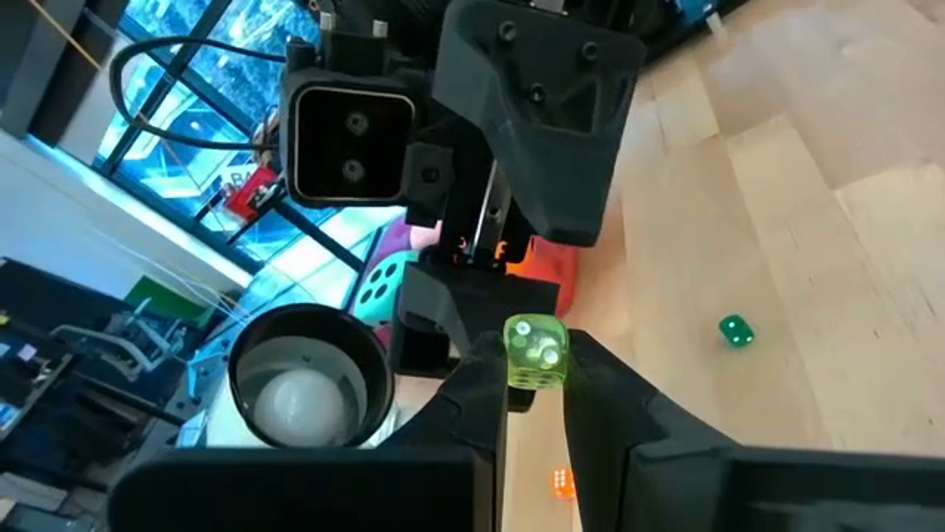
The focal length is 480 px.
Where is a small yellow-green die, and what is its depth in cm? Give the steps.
Position in the image: (535, 352)
Endpoints: (535, 314), (535, 390)
Span in the image = 390 - 314 = 76 px
True span ≈ 1.6 cm
Depth = focal length * true span / span in the image = 480 * 1.6 / 76 = 10.1 cm
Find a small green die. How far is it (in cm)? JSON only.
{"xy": [737, 331], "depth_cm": 29.1}
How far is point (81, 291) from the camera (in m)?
3.353
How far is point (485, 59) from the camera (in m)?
0.124
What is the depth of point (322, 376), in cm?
36.0
